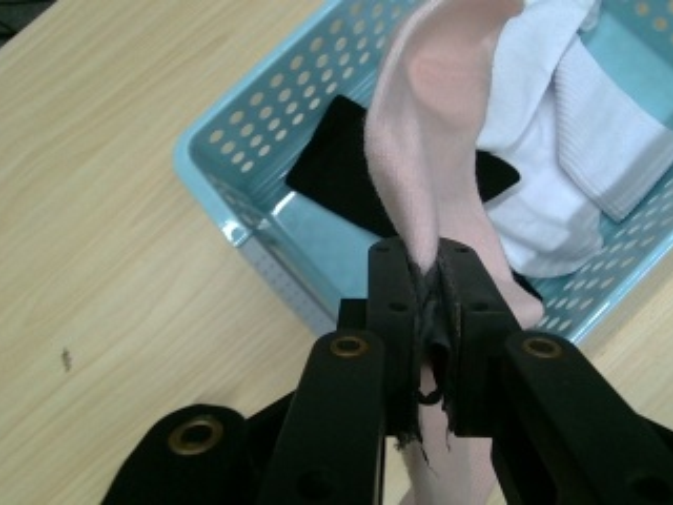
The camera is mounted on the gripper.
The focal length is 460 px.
how far away is the point at [207, 28] from the camera in this shot
In cm, please. No need to be exact. Just the number.
=> 34
If I'm looking through this camera, how far away is the black sock at [341, 173]? In cm, please. No need to be exact. Just the number.
=> 30
Would the white sock at [573, 158] be farther from the viewpoint than the point at [600, 283]? (yes/no)
=> yes
If you measured straight from the black sock at [341, 173] to the white sock at [573, 158] with a ruler, what would you get? In cm, please. No need to be exact. Just the number.
=> 15
Which one is closer up, the point at [318, 358] or the point at [217, 24]?
=> point at [318, 358]
Let me know the depth of the point at [3, 440]. In cm, please. No need to be exact. Just the number.
=> 33
Please estimate how far the point at [217, 24] lies from the point at [600, 283]. In cm, please. No need to be exact. Just the number.
=> 31
the depth at the point at [648, 120]? In cm, please. No need to be exact. Just the number.
=> 28
